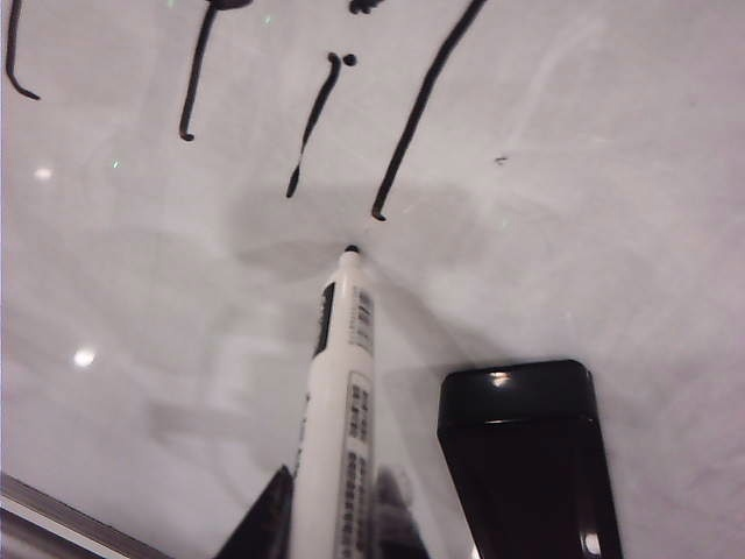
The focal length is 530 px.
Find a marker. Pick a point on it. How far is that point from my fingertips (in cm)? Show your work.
Where the fingertips would meet: pixel (329, 483), depth ≈ 9.6 cm
Marker: pixel (339, 408), depth ≈ 10.4 cm
Forward = object depth − fingertip depth = 10.4 − 9.6 = 0.8 cm
Right of the fingertips ≈ 0.1 cm
Down from the fingertips ≈ -1.1 cm
Distance = √(forward² + right² + down²) = √(0.8² + 0.1² + (-1.1)²) = 1.4 cm
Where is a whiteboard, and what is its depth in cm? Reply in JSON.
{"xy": [605, 175], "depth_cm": 14.2}
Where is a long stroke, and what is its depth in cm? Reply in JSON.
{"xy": [419, 111], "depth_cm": 14.5}
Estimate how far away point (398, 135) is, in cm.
15.0
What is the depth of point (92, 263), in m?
0.200
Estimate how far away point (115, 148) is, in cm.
17.3
